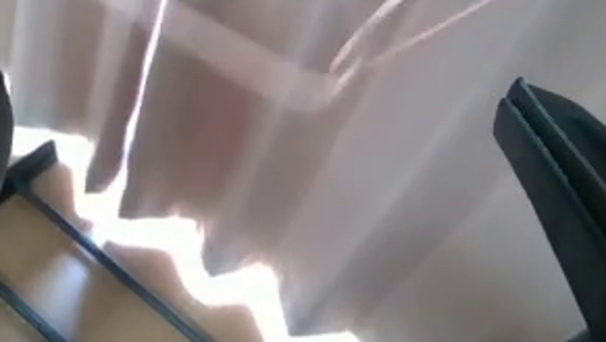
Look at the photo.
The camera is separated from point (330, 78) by 75.0 cm.
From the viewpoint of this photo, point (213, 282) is 112.0 cm away.
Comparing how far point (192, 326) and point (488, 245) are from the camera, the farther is point (192, 326).
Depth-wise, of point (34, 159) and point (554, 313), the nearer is point (554, 313).
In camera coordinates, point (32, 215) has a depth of 108.0 cm.
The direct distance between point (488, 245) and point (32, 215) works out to 70.5 cm.
